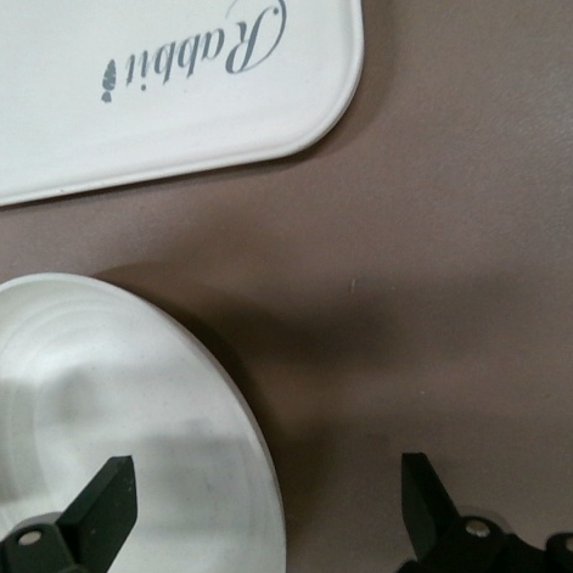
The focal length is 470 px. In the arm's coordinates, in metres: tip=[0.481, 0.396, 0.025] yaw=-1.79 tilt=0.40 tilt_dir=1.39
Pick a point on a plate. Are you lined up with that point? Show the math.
Plate: at (66, 374)
Where the gripper would land: (276, 457)
Offset right in the picture ≈ -0.119 m
Offset up in the picture ≈ 0.013 m
Picture right, in the arm's axes = (cos(yaw), sin(yaw)) = (cos(-1.79), sin(-1.79)) = (-0.217, -0.976)
Picture up, in the arm's axes = (-sin(yaw), cos(yaw)) = (0.976, -0.217)
Move = offset right × picture right + offset up × picture up = -0.119 × (-0.217, -0.976) + 0.013 × (0.976, -0.217) = (0.039, 0.113) m
Target = tip + move = (0.481, 0.396) + (0.039, 0.113) = (0.520, 0.509) m
Length of the move = √(0.039² + 0.113²) = 0.120 m
Lined up (within 0.02 m)? 0.120 ≥ 0.02, so no
